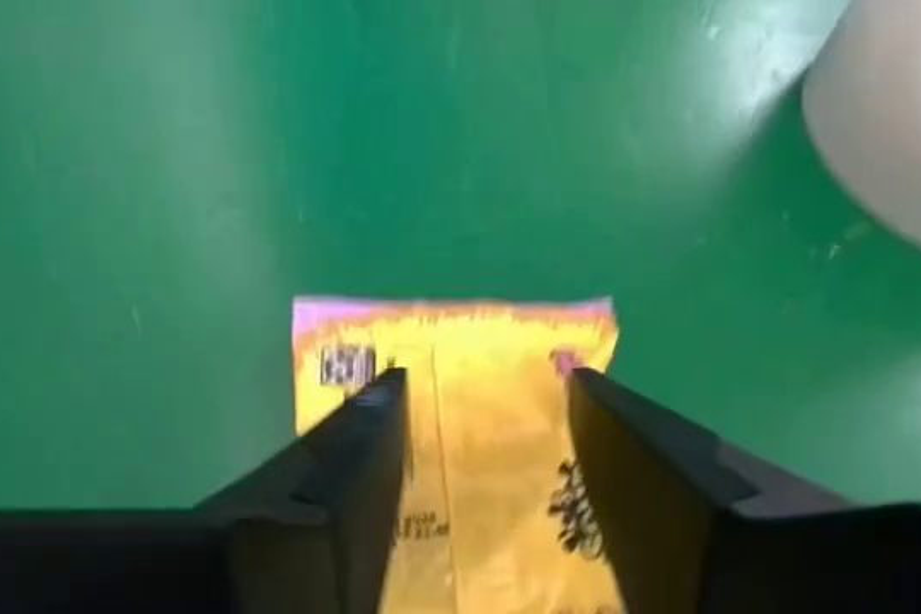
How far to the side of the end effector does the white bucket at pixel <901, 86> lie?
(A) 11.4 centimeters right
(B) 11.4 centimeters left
(A) 11.4 centimeters right

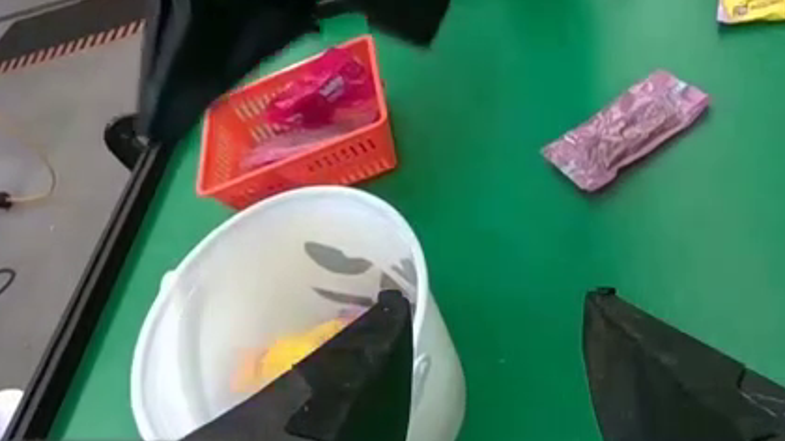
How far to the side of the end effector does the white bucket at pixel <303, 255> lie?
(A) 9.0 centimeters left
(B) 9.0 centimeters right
(A) 9.0 centimeters left

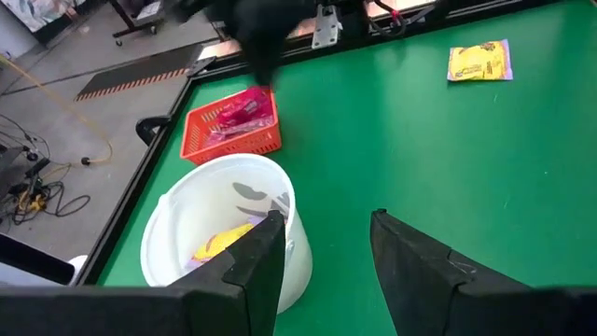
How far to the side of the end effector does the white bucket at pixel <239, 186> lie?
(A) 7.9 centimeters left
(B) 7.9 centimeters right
(A) 7.9 centimeters left

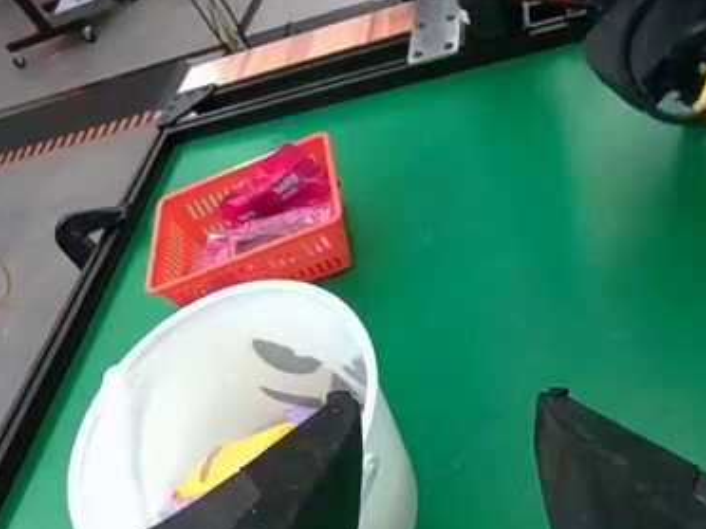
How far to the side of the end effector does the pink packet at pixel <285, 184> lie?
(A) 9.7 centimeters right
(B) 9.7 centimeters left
(B) 9.7 centimeters left

